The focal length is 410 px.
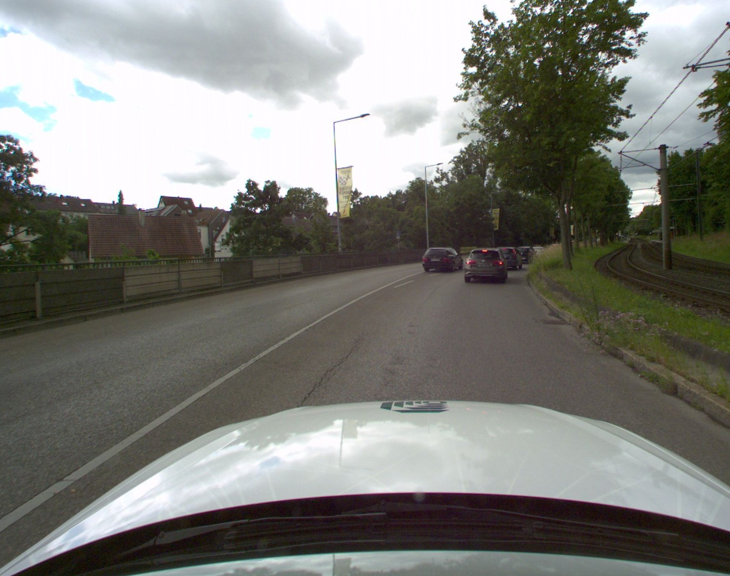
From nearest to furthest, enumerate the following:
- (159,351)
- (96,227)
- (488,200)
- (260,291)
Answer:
1. (159,351)
2. (260,291)
3. (96,227)
4. (488,200)

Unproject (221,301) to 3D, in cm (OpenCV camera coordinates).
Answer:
(-402, 35, 1221)

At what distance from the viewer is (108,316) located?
9764mm

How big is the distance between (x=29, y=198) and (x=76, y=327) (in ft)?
31.7

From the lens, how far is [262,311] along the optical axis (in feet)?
33.6

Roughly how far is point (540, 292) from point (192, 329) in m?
9.13

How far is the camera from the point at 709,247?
31.7m

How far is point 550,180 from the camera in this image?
1608cm

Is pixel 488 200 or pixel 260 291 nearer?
pixel 260 291

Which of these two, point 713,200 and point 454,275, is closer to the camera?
point 454,275

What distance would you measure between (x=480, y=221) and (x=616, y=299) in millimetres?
57958

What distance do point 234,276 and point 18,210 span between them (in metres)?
8.36

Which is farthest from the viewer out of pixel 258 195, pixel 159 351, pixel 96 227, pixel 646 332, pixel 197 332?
pixel 96 227

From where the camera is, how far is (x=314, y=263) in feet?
72.9

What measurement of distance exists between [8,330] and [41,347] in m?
1.35

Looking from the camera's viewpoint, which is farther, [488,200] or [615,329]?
[488,200]

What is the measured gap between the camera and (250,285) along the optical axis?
15.8 meters

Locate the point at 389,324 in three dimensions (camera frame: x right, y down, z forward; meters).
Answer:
(0.54, 0.71, 8.26)

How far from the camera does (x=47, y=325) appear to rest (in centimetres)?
842

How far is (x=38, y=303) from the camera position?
874 cm

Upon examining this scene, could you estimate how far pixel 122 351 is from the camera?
259 inches

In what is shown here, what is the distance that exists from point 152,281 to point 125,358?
627 cm

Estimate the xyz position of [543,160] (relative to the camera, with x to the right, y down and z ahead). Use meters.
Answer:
(6.99, -4.88, 14.71)
